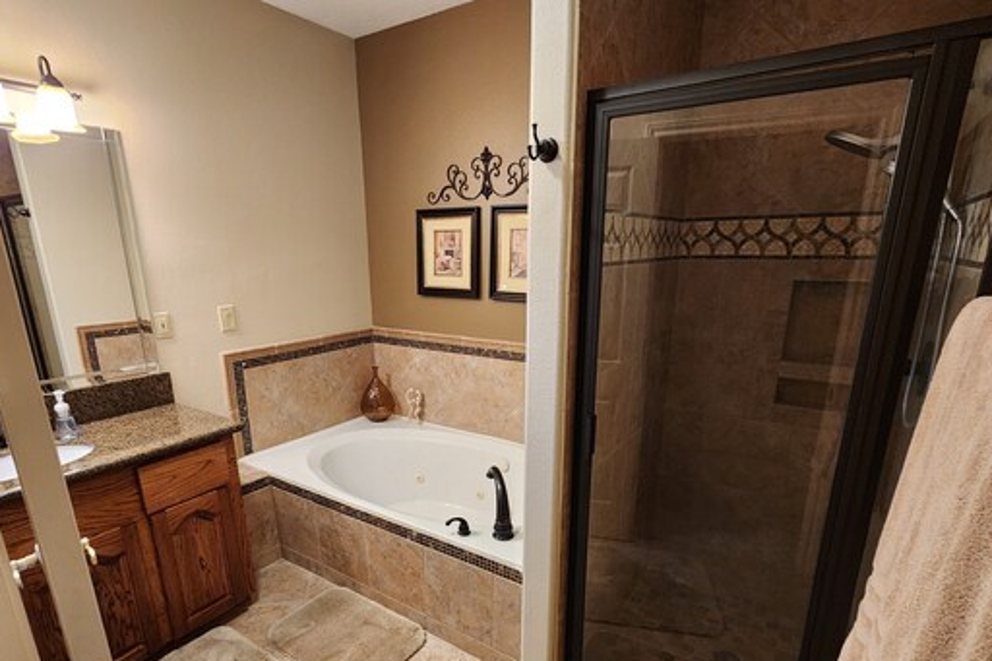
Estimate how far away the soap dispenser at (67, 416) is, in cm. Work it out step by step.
Edges: (61, 390), (70, 442)
Real span: about 19.0 cm
Span in pixels = sqrt((70 - 61)^2 + (442 - 390)^2) = 53 px
Focal length: about 530 px
Depth = focal length * real span / span in pixels = 530 * 19.0 / 53 = 190.0 cm
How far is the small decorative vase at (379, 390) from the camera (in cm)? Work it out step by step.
Edges: (377, 366), (376, 422)
Real span: about 33.2 cm
Span in pixels = sqrt((377 - 376)^2 + (422 - 366)^2) = 56 px
Depth = focal length * real span / span in pixels = 530 * 33.2 / 56 = 314.2 cm
